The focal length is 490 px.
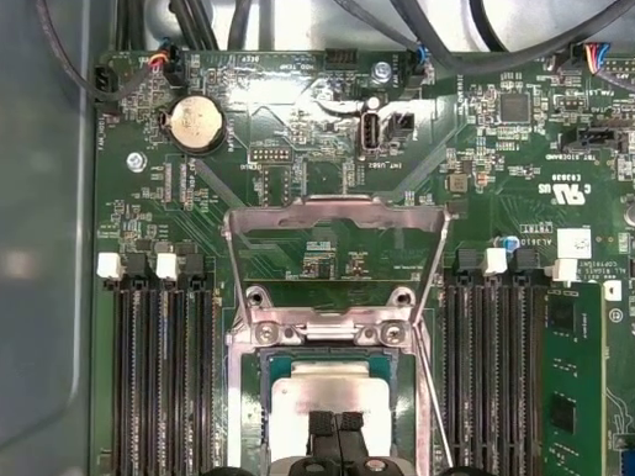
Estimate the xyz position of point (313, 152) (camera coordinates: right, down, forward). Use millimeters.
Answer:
(-1, -33, 189)

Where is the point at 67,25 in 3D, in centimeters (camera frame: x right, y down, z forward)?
(-8.8, -7.5, 17.0)

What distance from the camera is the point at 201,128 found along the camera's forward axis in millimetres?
182

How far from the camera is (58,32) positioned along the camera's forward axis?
0.164 meters

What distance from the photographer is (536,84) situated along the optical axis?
19.2cm

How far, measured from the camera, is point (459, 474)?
0.109 metres

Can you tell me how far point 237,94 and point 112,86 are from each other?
0.047 metres

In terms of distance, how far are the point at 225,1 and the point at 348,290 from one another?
133 millimetres

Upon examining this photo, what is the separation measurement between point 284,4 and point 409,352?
15.1 cm

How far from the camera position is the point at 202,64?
190mm

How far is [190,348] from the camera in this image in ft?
0.595

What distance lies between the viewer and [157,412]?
0.588 ft

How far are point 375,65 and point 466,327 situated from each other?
10.5 centimetres

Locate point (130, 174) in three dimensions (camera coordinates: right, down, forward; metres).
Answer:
(-0.072, -0.024, 0.187)

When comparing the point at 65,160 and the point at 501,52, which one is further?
the point at 501,52

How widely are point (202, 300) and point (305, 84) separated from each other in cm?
9.1

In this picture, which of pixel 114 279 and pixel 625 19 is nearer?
pixel 114 279

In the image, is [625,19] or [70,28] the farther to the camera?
[625,19]

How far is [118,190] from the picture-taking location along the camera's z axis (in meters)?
0.186

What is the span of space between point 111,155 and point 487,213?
5.76 inches

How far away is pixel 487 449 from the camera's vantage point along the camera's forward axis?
18.1 centimetres
